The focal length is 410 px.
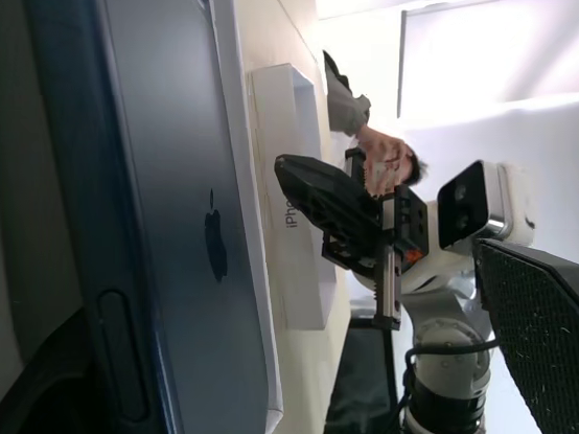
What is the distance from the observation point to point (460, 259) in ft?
0.769

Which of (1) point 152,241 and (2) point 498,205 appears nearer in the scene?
(1) point 152,241

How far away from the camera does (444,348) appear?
28.9 cm

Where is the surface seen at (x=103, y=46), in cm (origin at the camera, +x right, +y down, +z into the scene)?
(-2.8, -2.6, 6.2)

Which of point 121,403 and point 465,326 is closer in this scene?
point 121,403

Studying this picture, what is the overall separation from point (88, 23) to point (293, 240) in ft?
0.868

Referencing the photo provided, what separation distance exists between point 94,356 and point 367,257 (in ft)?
0.658

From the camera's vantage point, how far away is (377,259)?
0.235m

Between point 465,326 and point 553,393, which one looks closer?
point 553,393

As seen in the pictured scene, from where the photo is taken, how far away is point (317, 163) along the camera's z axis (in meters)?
0.219

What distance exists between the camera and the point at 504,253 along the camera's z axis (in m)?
0.086

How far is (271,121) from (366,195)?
0.355ft

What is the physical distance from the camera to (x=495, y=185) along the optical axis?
8.29 inches

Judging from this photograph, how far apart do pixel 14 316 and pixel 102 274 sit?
2.6cm

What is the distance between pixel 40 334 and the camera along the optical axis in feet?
0.250

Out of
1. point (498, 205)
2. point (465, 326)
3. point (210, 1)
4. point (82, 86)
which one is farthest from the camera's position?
point (465, 326)

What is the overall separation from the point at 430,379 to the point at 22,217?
1.002ft

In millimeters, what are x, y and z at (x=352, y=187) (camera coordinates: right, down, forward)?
(35, -16, 229)

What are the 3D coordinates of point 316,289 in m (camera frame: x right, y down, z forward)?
(0.021, 0.058, 0.329)

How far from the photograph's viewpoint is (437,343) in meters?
0.293

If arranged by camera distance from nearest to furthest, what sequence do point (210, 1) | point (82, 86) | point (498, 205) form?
point (82, 86) → point (210, 1) → point (498, 205)

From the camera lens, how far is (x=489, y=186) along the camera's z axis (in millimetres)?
209

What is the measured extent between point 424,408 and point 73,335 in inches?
12.43
